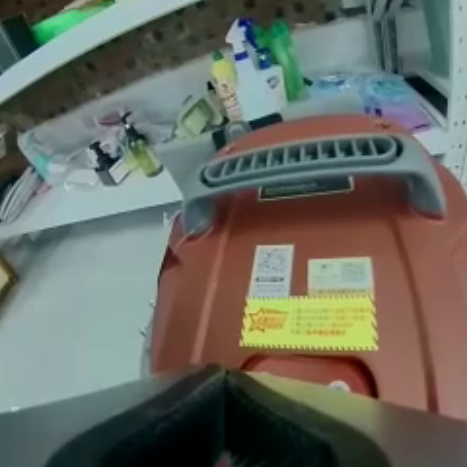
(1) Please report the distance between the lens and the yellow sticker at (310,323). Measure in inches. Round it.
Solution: 5 inches
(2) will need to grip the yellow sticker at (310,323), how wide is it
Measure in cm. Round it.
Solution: 3 centimeters
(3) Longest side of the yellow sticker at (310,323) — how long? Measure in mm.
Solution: 63 millimeters
